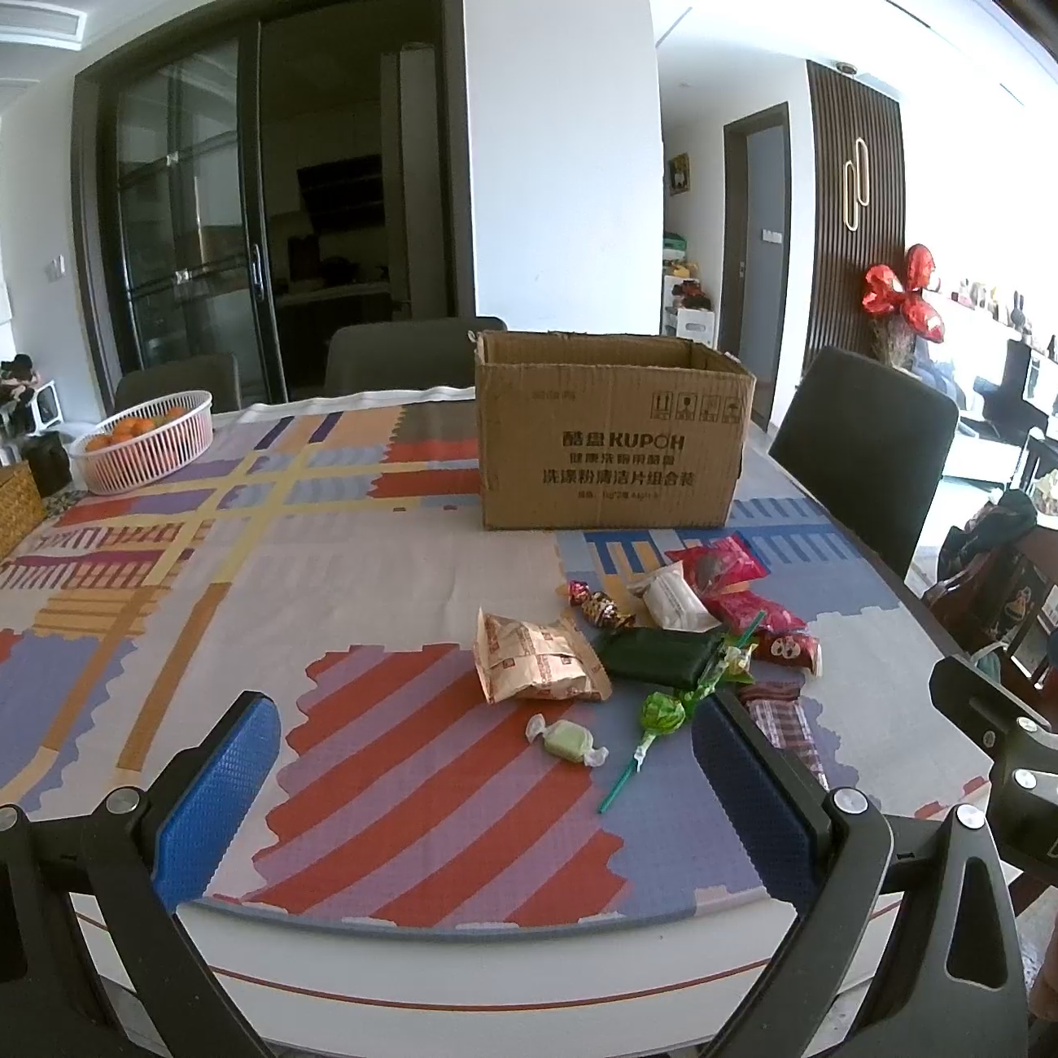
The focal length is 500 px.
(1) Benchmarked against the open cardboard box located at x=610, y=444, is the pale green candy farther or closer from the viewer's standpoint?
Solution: closer
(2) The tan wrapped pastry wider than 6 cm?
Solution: No
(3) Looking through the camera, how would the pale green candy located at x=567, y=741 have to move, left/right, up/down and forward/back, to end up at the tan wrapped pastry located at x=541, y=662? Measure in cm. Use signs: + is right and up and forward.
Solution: [-1.3, +4.0, +2.0]
